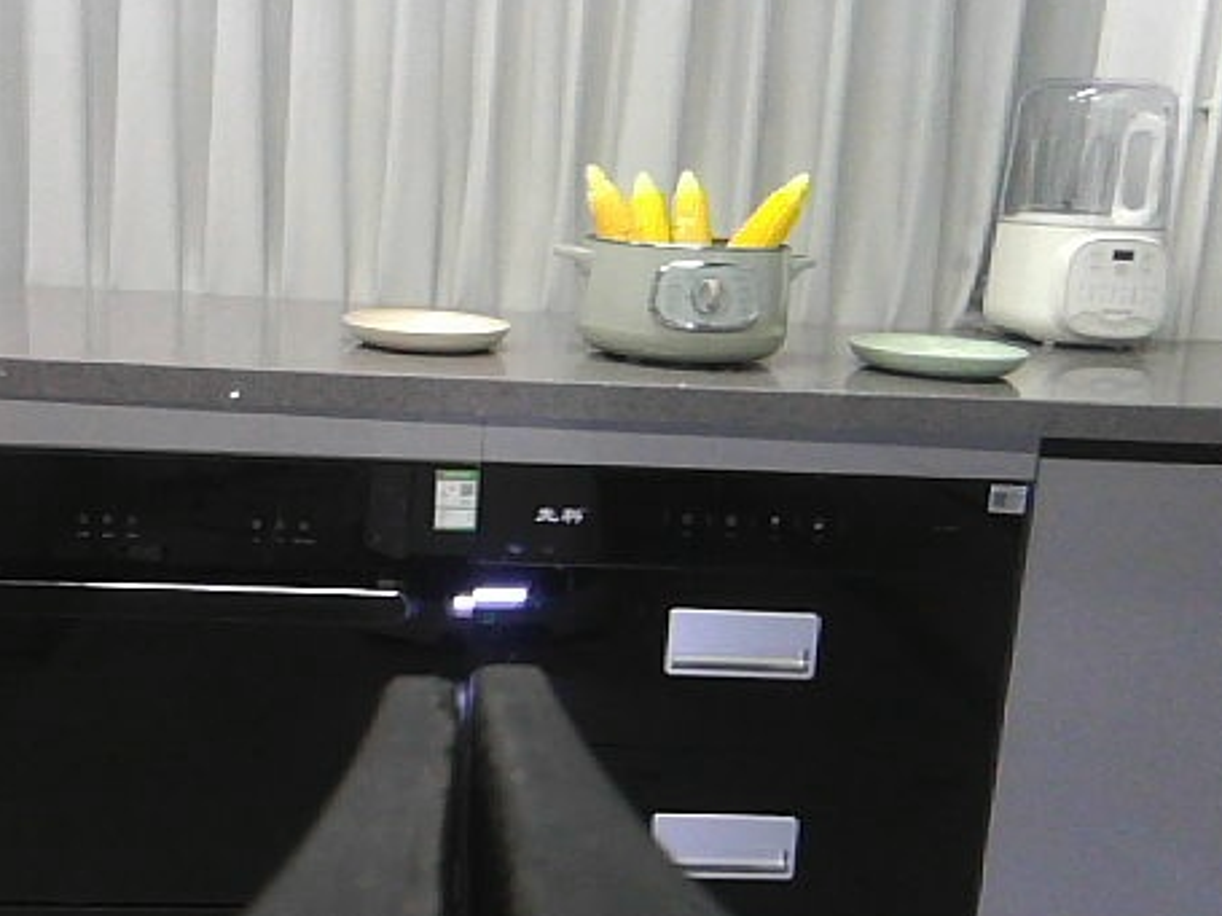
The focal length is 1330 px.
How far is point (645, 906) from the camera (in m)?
0.079
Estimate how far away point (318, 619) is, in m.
1.373
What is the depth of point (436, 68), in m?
1.897
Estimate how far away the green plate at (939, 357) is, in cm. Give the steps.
Physical size ≈ 18.6 cm
Edges: (855, 357), (1029, 357)
Apparent size = 1029 − 855 = 174 px
Distance from the camera = focal length × physical size / apparent size = 1330 × 18.6 / 174 = 142.2 cm
